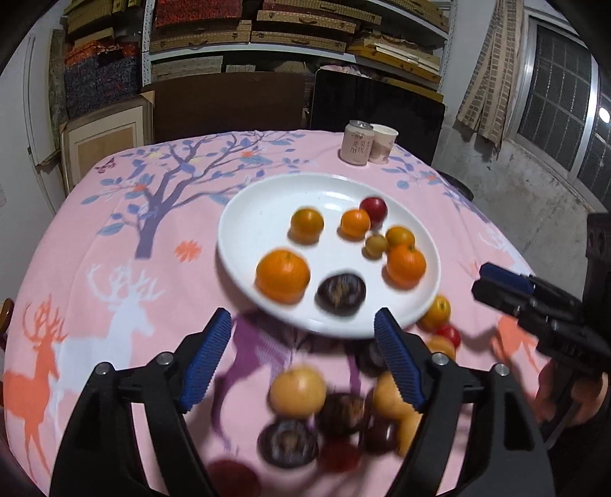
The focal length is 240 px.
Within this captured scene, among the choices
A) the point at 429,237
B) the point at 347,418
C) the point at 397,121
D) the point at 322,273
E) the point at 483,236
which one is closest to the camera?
the point at 347,418

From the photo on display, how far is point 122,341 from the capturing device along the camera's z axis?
0.157 meters

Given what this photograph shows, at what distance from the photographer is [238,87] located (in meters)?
0.980

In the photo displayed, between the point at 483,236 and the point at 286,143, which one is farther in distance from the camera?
the point at 286,143

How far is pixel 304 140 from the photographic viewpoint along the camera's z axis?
0.539 metres

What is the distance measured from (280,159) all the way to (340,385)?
1.347 feet

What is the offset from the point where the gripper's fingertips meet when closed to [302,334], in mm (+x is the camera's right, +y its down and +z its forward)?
(1, 38, 69)

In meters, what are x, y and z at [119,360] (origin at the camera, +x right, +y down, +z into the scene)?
(-0.161, 0.095, 0.143)

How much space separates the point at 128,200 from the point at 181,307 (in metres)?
0.240

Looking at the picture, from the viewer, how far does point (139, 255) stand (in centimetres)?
23.3

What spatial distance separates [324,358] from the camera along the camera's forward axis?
7.35 inches

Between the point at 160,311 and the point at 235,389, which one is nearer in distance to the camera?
the point at 235,389

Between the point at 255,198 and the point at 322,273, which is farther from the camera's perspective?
the point at 255,198

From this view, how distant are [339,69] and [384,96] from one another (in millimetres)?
312

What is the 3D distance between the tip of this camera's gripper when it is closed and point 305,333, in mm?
79

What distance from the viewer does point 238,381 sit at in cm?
16.3

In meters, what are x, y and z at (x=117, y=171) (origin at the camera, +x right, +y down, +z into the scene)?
(-0.395, -0.173, 0.366)

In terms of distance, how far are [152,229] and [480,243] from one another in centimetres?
53.2

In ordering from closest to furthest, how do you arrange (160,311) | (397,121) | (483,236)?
(160,311), (483,236), (397,121)

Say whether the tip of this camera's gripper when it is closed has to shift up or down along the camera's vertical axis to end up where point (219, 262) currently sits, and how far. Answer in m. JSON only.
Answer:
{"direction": "up", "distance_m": 0.024}

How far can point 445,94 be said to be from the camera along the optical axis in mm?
1226

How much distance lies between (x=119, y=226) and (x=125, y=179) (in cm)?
16.1

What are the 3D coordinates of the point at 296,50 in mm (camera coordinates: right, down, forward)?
(-29, -1083, 919)

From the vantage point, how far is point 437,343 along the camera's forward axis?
171 millimetres

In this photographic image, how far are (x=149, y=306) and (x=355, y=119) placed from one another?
1.364 metres

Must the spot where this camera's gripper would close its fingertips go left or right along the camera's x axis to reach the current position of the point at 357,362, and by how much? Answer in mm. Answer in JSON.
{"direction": "right", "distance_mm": 49}

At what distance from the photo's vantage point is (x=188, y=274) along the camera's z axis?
0.227 meters
